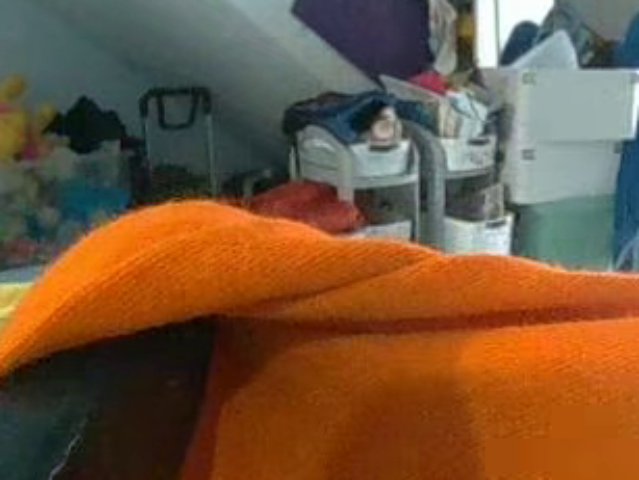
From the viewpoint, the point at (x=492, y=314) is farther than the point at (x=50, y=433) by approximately 2.3 cm.
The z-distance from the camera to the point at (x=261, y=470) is 9.7 cm.
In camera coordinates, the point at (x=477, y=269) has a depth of 8.7 cm.
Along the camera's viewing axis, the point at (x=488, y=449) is 8.6 cm out.
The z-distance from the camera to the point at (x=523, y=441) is 8.4 cm.
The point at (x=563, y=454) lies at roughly 8.2 cm from the camera.
